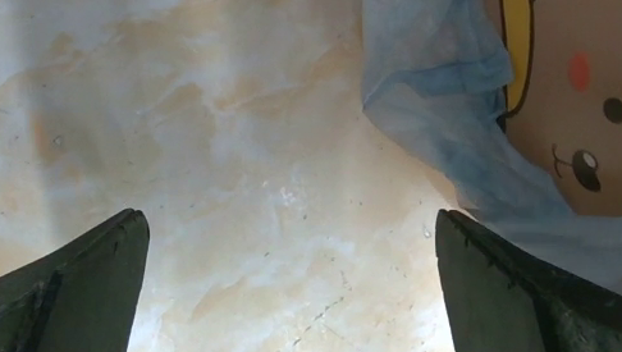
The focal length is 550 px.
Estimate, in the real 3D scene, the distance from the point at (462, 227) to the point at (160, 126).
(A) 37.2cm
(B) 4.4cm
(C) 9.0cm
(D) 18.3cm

(C)

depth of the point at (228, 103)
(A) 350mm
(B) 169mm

(B)

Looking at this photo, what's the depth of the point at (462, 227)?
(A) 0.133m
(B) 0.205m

(A)

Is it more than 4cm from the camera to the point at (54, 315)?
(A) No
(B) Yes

(B)

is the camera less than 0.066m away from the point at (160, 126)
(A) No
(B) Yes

(A)

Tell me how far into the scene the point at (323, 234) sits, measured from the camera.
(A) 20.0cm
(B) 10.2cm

(A)

